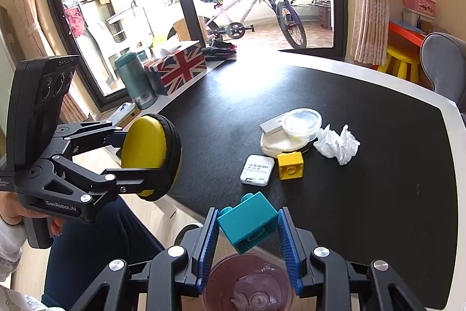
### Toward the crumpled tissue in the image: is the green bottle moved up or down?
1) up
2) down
2

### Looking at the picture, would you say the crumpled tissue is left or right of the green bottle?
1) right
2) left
1

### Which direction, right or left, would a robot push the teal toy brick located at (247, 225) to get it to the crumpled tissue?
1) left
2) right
2

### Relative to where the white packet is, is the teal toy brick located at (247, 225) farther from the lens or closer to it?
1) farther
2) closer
2

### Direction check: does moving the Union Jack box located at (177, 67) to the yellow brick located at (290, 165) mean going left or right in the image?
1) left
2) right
2

